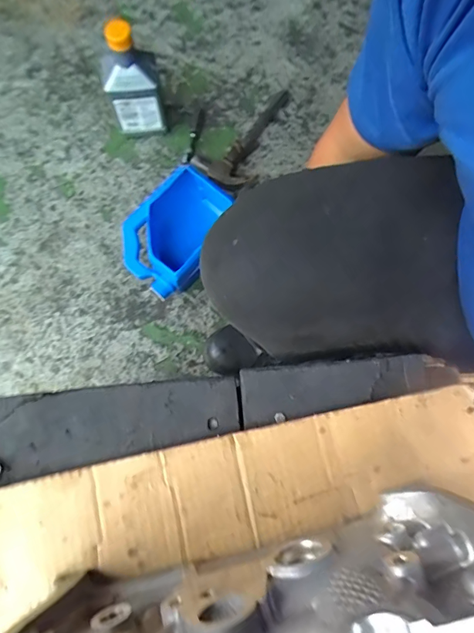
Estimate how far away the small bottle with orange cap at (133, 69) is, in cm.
77.0
